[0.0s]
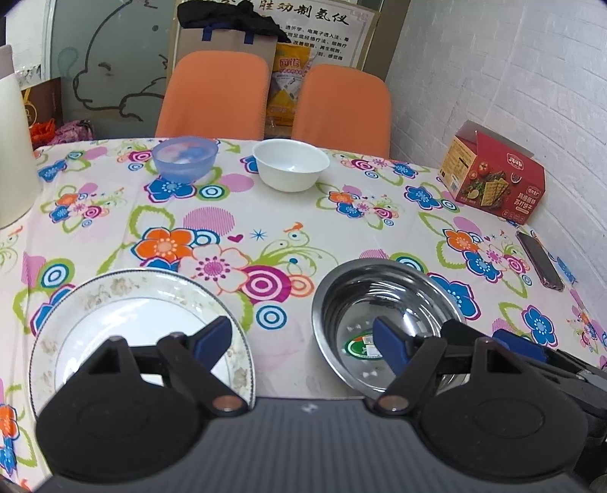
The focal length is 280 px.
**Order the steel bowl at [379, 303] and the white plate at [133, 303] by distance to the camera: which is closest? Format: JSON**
{"answer": "white plate"}

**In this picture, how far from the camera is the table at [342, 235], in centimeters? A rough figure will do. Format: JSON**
{"answer_cm": 36}

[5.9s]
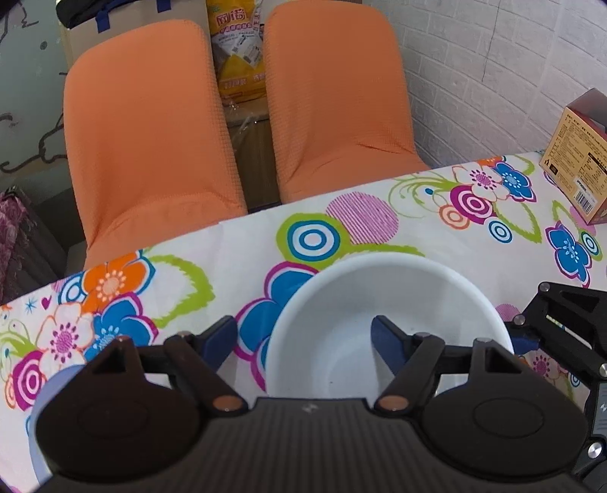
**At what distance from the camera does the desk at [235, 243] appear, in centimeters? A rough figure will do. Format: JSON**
{"answer_cm": 20}

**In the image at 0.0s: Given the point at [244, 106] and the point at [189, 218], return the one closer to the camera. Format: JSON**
{"answer": "point at [189, 218]"}

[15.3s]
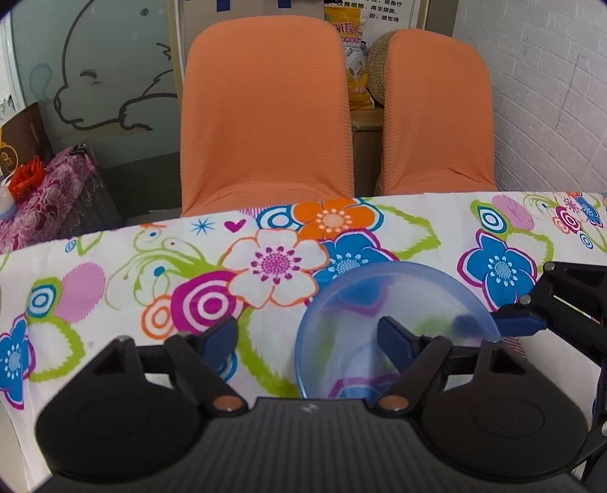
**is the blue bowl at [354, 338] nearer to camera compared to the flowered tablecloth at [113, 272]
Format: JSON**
{"answer": true}

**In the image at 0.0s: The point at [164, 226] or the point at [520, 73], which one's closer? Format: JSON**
{"answer": "point at [164, 226]"}

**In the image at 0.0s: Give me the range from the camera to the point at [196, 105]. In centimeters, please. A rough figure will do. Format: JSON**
{"answer_cm": 79}

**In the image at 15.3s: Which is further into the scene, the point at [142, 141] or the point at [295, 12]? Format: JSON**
{"answer": "point at [142, 141]"}

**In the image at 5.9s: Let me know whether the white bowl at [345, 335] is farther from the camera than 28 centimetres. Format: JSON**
{"answer": false}

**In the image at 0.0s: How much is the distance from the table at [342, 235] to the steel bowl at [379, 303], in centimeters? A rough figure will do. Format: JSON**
{"answer_cm": 12}

